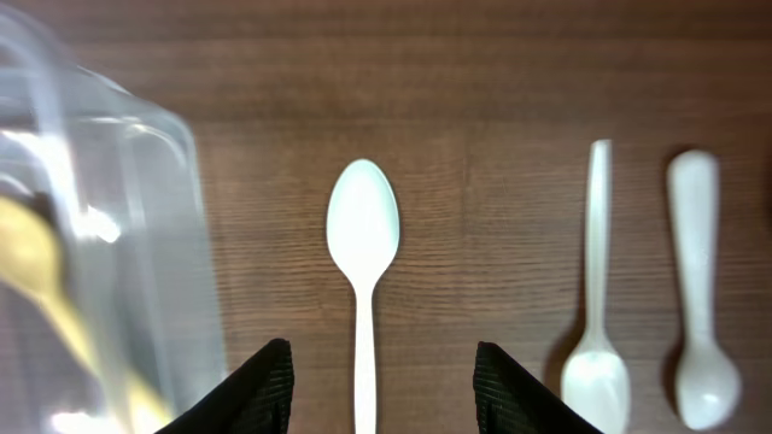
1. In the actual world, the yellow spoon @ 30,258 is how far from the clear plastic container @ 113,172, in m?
0.057 m
